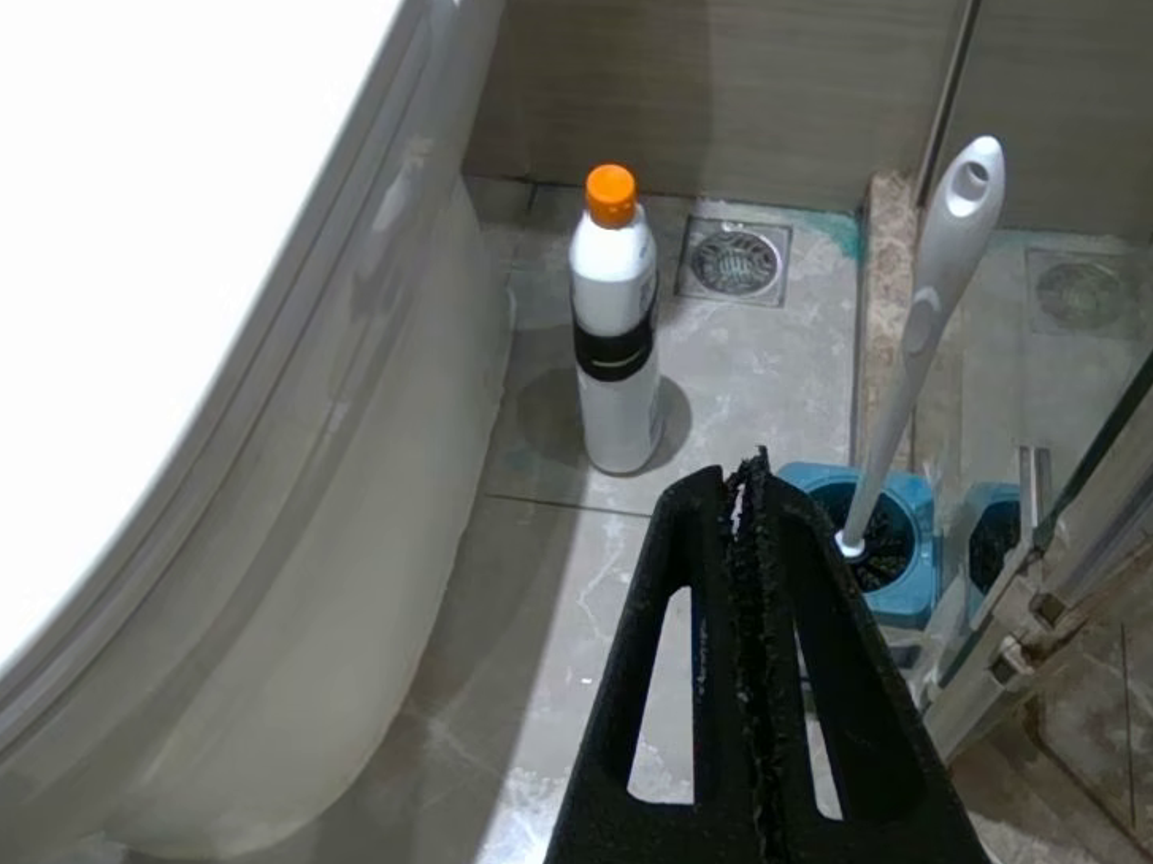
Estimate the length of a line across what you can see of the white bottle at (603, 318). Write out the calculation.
Real size ~ 5.4 cm
Edges: (573, 320), (654, 317)
Size in pixels = sqrt((654 - 573)**2 + (320 - 317)**2) = 81 px
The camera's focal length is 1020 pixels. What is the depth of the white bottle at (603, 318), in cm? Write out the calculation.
Distance from the camera = focal length * real size / size in pixels = 1020 * 5.4 / 81 = 68.0 cm
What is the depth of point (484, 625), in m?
0.774
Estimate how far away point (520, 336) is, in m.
0.897
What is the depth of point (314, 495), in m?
0.449
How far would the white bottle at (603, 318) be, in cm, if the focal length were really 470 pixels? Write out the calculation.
Distance from the camera = focal length * real size / size in pixels = 470 * 5.4 / 81 = 31.3 cm
